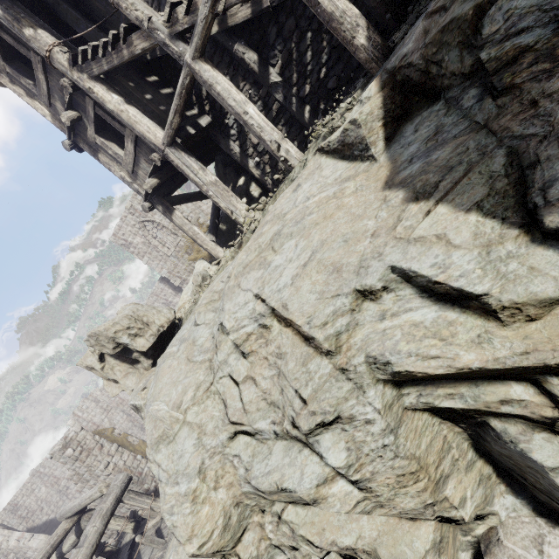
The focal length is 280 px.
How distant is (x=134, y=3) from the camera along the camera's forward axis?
542 cm

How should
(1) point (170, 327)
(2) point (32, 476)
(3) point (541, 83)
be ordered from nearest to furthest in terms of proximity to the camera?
(3) point (541, 83)
(1) point (170, 327)
(2) point (32, 476)

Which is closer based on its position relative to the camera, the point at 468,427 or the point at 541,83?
the point at 541,83

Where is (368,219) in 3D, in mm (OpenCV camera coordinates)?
(1059, -715, 3340)

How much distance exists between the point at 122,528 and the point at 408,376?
1416 cm

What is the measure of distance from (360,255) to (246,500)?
419cm

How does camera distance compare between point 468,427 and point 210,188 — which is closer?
point 468,427

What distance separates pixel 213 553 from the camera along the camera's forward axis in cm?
430

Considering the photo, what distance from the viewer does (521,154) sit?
2.58 meters

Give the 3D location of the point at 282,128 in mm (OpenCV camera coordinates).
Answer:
(89, -4380, 8125)

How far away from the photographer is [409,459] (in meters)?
3.00

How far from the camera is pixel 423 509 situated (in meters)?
3.09

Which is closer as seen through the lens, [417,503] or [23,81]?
[417,503]

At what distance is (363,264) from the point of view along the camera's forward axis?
9.95ft

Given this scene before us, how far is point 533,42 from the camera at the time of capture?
7.61 ft

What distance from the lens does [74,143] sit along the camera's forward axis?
866cm

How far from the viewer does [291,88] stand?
732cm

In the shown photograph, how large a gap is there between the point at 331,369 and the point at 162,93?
9144 mm

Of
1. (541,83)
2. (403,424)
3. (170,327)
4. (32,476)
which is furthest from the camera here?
(32,476)

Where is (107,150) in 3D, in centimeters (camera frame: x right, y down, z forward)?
(-517, -388, 841)

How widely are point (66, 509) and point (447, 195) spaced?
15035 mm

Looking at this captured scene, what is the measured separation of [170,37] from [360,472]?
26.1 ft

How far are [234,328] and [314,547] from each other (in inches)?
123
